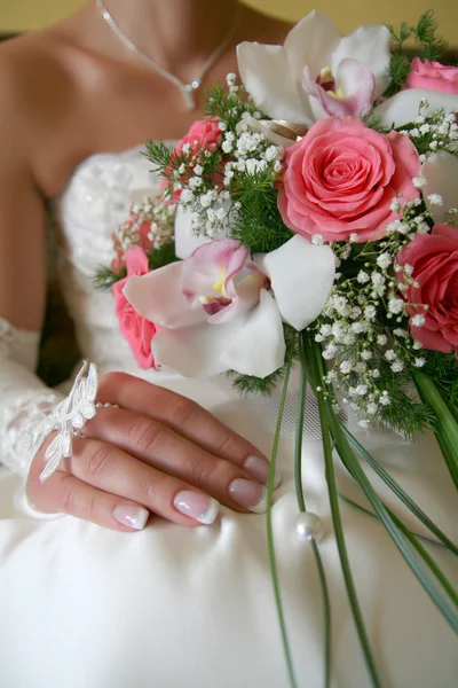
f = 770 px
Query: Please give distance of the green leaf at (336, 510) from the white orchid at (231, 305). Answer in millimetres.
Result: Looks like 92mm.
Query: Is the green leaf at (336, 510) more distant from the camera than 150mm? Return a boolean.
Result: True
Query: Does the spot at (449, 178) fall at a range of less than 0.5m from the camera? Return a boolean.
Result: True
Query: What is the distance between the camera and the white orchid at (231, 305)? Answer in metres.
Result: Looks like 0.317m.
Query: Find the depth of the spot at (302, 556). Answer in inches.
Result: I'd estimate 12.5in.
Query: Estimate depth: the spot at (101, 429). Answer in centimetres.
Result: The depth is 38.1cm.
